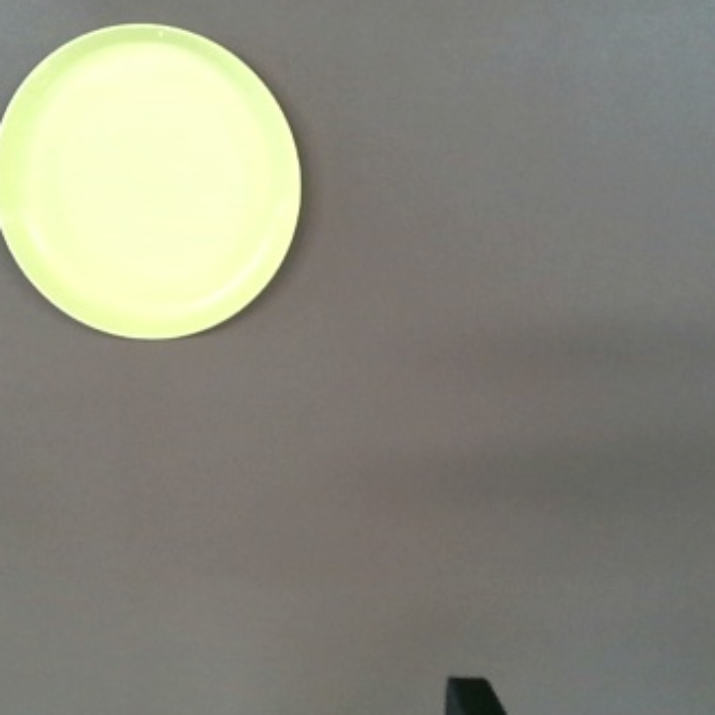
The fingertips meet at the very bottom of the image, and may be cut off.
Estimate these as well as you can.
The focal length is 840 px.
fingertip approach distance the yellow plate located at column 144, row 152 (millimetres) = 367
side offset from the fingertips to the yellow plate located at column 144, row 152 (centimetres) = 5.8 left
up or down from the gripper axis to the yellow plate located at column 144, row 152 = up
